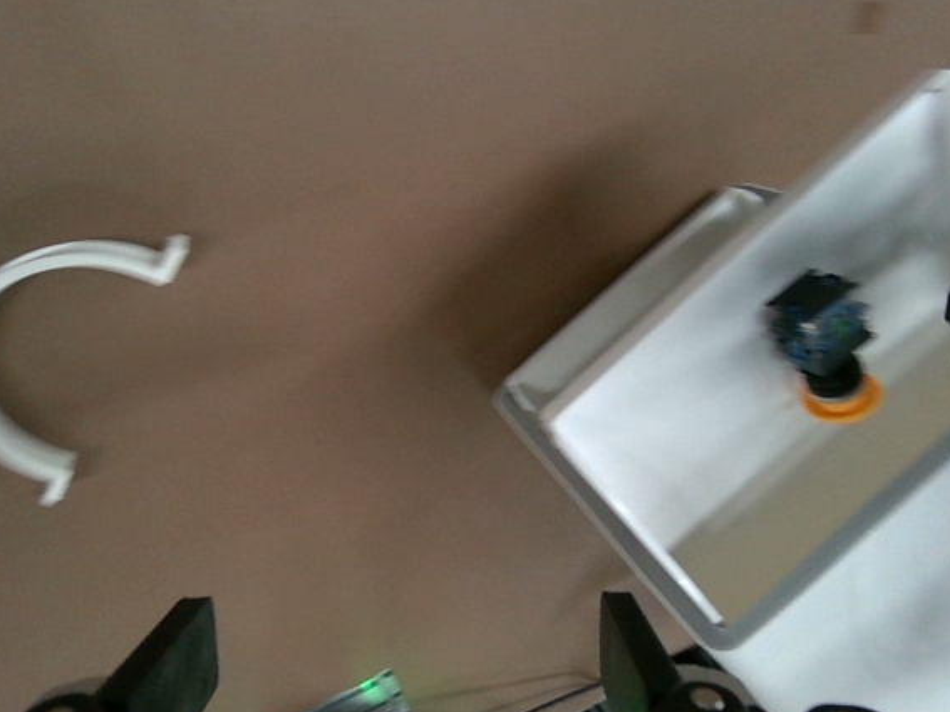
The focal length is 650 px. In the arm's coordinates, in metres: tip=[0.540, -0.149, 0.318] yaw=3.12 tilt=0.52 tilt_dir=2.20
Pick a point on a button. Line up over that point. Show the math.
Button: pixel (825, 342)
Spot straight below the gripper: (275, 243)
Gap right in the image ≈ 0.261 m
Gap up in the image ≈ -0.025 m
Image right, in the arm's axes = (cos(yaw), sin(yaw)) = (cos(3.12), sin(3.12)) = (-1.000, 0.022)
Image up, in the arm's axes = (-sin(yaw), cos(yaw)) = (-0.022, -1.000)
Move = gap right × image right + gap up × image up = 0.261 × (-1.000, 0.022) + (-0.025) × (-0.022, -1.000) = (-0.260, 0.031) m
New position = tip + move = (0.540, -0.149) + (-0.260, 0.031) = (0.280, -0.118) m
Distance to move = √((-0.260)² + 0.031²) = 0.262 m
Lined up already (within 0.02 m)? 0.262 ≥ 0.02, so no
